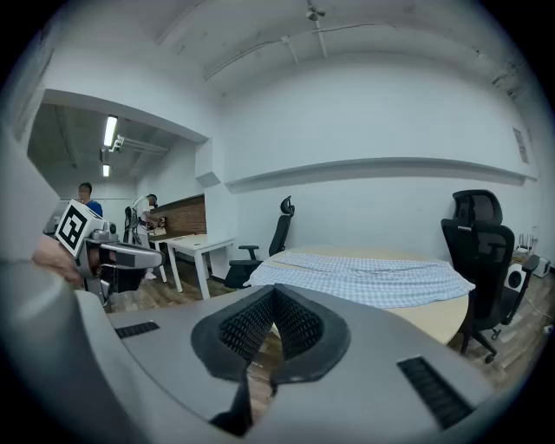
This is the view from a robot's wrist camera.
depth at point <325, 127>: 1130 mm
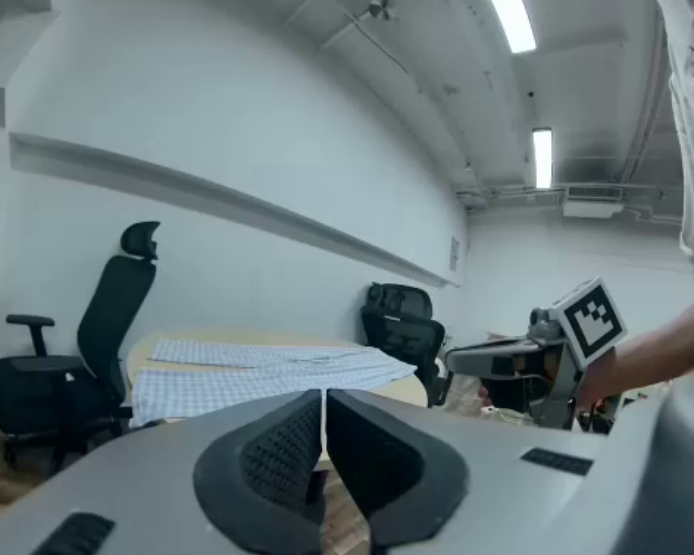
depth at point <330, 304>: 1942 mm
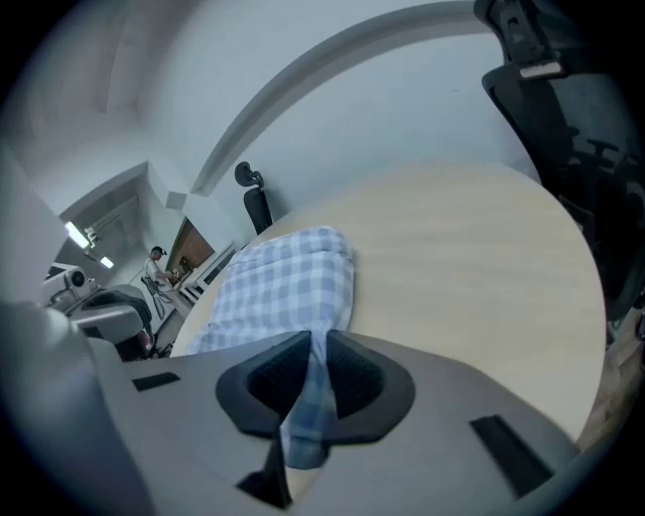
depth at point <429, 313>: 89 mm
